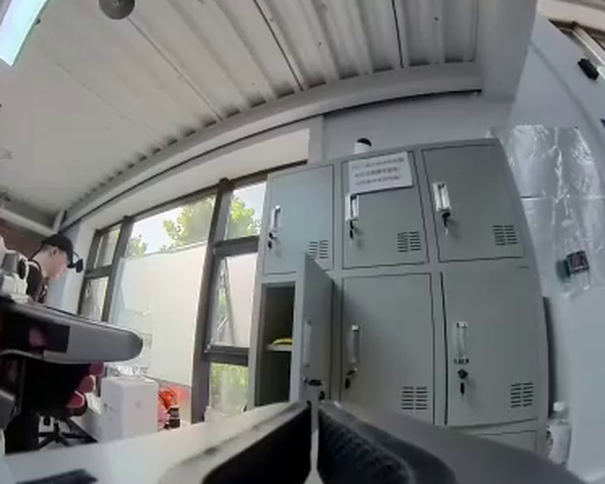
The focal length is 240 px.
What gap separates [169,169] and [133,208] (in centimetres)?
92.2

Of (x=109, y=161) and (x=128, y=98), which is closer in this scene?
(x=128, y=98)

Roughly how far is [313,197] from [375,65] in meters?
1.35

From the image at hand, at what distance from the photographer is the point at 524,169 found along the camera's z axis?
0.67 metres

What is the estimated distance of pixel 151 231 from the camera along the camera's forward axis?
261.8cm

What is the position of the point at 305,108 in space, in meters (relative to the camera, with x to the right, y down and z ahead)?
(0.015, -0.961, 1.683)

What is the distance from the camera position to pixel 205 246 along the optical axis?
2.14 metres

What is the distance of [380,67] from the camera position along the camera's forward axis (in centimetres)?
154.8

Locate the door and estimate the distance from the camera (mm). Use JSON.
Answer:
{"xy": [312, 324], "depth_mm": 531}

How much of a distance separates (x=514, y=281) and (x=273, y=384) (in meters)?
0.86

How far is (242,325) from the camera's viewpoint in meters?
1.79

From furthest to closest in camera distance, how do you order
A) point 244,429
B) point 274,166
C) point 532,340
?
1. point 274,166
2. point 532,340
3. point 244,429

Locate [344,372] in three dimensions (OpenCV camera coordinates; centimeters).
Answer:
(11.7, 36.6, 62.1)

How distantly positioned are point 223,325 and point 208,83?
6.097 ft

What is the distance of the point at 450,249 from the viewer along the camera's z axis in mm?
642

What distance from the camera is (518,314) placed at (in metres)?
0.50

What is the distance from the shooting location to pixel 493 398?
43.9 cm

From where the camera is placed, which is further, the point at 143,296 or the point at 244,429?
the point at 143,296
